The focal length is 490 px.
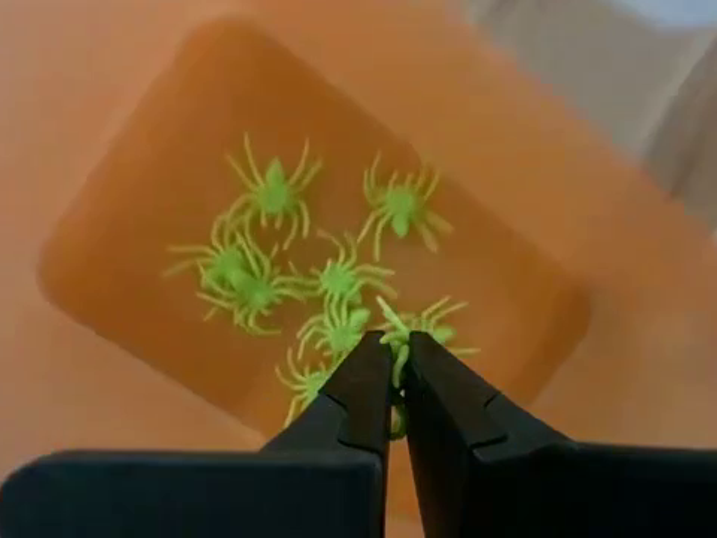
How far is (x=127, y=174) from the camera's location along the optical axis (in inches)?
5.67

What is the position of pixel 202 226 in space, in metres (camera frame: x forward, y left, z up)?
(0.148, 0.048, 0.013)

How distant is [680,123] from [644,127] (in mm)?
13

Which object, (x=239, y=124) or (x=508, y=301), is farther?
(x=508, y=301)

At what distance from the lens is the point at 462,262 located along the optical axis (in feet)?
0.532

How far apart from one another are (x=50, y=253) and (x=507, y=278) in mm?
145

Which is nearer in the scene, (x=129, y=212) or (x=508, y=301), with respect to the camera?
(x=129, y=212)

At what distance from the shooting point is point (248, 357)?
15.5 cm

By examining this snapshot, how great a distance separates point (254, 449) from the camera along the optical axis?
0.158m

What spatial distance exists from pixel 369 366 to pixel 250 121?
0.094m

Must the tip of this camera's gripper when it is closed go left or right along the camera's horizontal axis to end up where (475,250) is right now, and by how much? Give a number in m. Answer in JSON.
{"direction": "right", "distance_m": 0.030}

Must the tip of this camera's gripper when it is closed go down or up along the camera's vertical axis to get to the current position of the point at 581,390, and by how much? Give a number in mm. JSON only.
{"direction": "down", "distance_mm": 24}

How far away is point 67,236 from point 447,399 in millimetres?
127

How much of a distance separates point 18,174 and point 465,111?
0.449 feet

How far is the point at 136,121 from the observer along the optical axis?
0.468 ft

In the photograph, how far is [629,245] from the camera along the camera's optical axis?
0.557 ft

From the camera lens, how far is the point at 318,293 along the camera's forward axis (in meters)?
0.153

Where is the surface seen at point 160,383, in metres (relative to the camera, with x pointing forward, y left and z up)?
(0.153, 0.063, -0.036)

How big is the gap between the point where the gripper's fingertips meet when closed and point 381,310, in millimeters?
49

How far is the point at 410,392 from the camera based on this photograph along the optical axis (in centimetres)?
8.6

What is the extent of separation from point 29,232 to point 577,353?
7.23 inches

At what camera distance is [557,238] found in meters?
0.166

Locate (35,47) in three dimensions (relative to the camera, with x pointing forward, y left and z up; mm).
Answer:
(136, 93, 64)

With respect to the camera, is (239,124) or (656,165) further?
(656,165)

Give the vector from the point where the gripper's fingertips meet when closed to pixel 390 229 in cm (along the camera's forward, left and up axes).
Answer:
(4.7, -0.2, 3.3)
